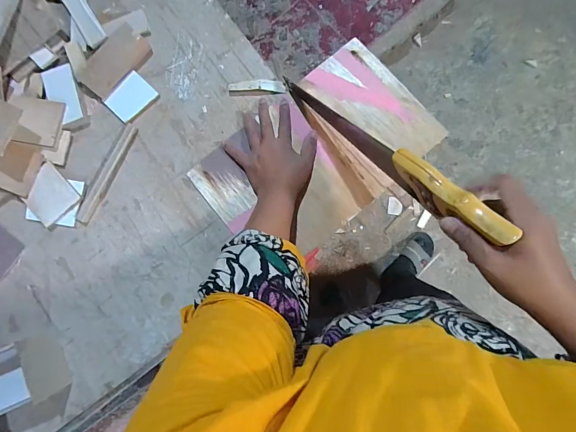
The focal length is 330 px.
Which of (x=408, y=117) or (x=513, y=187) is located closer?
(x=513, y=187)

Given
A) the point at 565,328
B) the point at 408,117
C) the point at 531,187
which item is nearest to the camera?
the point at 565,328

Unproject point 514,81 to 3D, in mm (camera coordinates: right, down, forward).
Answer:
(810, -484, 1193)

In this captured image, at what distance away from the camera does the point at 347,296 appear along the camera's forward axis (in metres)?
1.198

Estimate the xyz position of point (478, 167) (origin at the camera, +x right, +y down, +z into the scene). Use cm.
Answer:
(67.4, -17.3, 118.0)

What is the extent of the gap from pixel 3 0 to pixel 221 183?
17.69 inches

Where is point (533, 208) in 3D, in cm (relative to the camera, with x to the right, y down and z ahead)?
(20.7, -0.7, 28.1)

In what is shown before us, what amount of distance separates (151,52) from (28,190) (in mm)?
302

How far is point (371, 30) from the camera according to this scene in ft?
3.717

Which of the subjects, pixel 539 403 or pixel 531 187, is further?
pixel 531 187

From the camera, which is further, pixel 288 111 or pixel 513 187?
pixel 288 111

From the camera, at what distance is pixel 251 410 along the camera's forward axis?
184 mm

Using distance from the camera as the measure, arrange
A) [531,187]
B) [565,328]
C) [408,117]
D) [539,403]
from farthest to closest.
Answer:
1. [531,187]
2. [408,117]
3. [565,328]
4. [539,403]

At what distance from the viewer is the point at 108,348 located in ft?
1.685

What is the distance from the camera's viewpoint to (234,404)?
0.182 m

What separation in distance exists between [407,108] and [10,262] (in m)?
0.678

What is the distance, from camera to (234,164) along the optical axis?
1.761 ft

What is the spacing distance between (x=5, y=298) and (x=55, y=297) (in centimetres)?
8.0

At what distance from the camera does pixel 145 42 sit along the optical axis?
1.836 feet

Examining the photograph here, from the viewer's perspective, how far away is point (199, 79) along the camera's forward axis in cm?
55.8

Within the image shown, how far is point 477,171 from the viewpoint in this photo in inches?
46.23

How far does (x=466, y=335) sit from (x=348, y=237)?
0.899 m

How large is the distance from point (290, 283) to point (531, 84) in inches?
50.86
